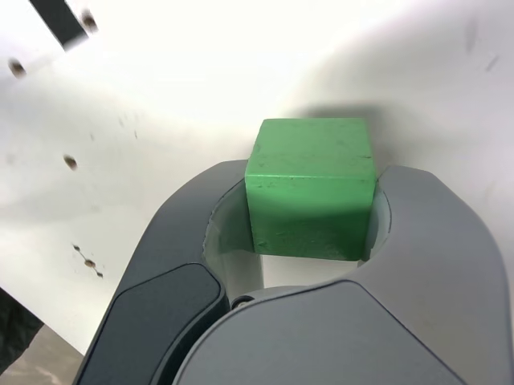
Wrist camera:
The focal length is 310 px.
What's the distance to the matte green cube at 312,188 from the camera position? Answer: Around 10 cm.
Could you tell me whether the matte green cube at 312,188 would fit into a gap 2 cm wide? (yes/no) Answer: no
